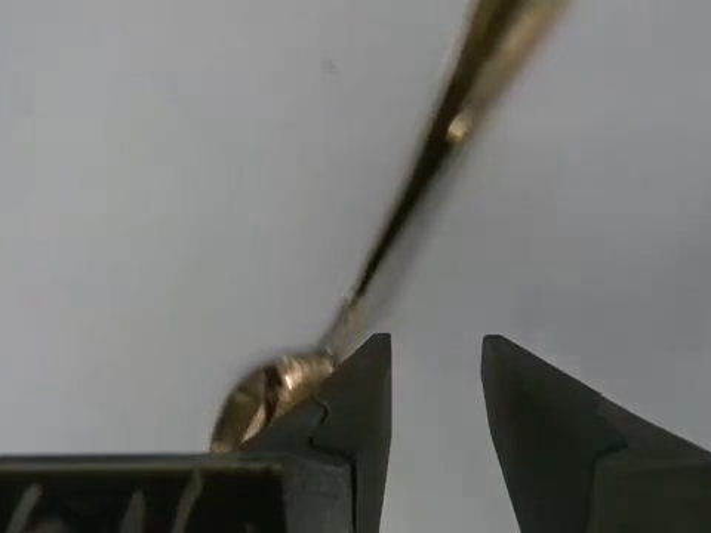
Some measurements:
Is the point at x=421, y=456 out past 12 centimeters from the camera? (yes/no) Yes
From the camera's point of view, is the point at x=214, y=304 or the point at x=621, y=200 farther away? The point at x=214, y=304
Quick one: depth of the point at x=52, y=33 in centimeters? Approx. 12.4 centimeters
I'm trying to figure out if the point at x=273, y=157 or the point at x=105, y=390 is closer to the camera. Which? The point at x=273, y=157
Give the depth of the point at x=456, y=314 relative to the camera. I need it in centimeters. Approx. 13.5 centimeters
